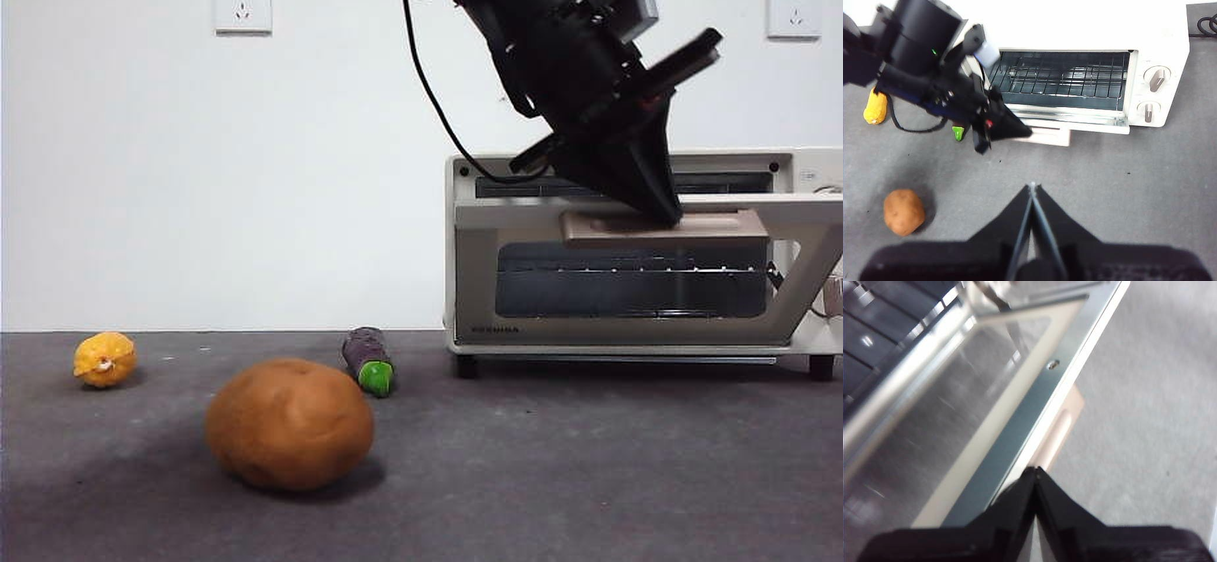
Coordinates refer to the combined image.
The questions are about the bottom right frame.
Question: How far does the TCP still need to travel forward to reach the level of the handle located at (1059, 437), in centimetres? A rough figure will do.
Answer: 3 centimetres

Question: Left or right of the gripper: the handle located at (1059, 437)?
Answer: Right

